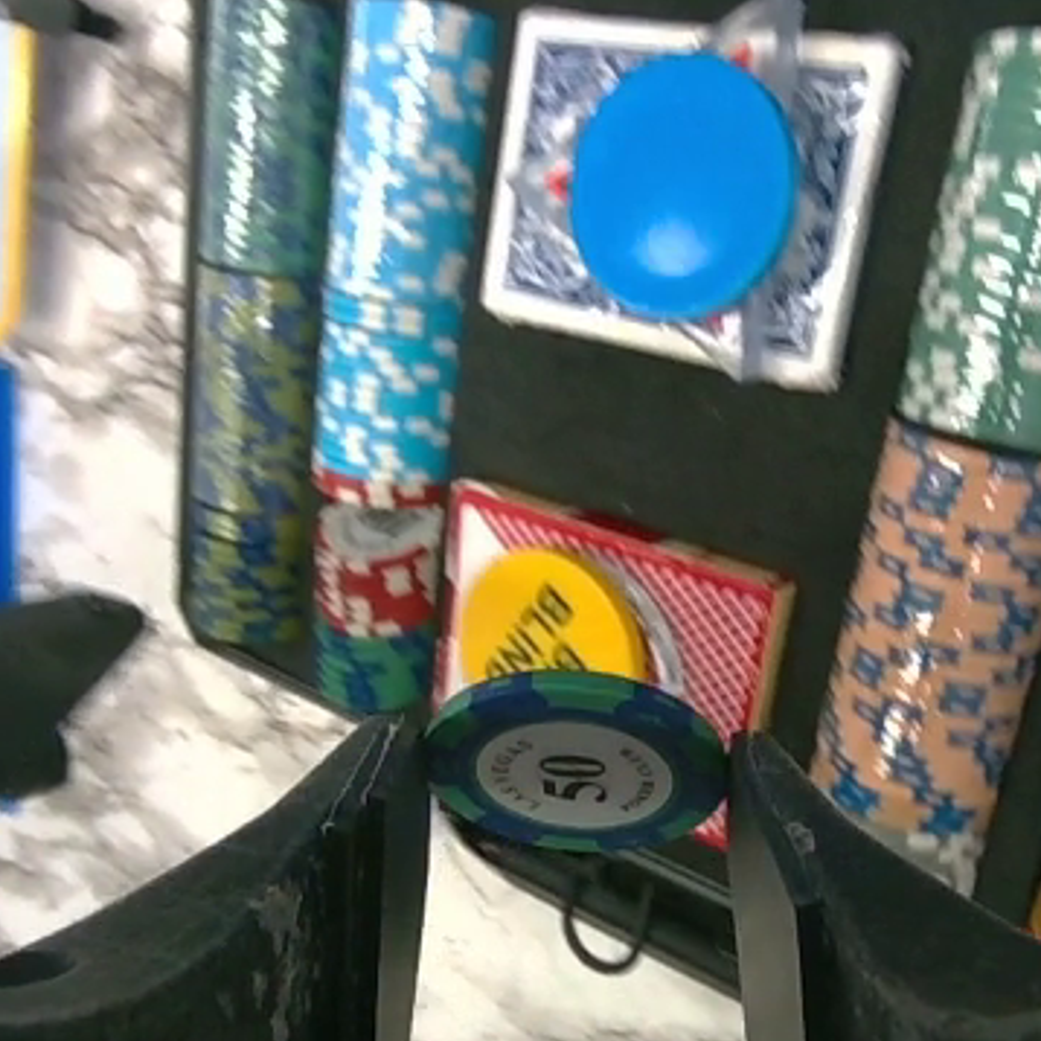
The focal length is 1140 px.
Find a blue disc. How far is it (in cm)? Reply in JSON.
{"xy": [687, 167], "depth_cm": 21.8}
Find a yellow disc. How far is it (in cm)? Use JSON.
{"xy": [545, 609], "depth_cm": 25.8}
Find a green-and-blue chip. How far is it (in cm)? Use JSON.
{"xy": [556, 760], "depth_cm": 14.6}
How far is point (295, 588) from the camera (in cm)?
33.8
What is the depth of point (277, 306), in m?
0.306
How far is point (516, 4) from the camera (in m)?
0.257
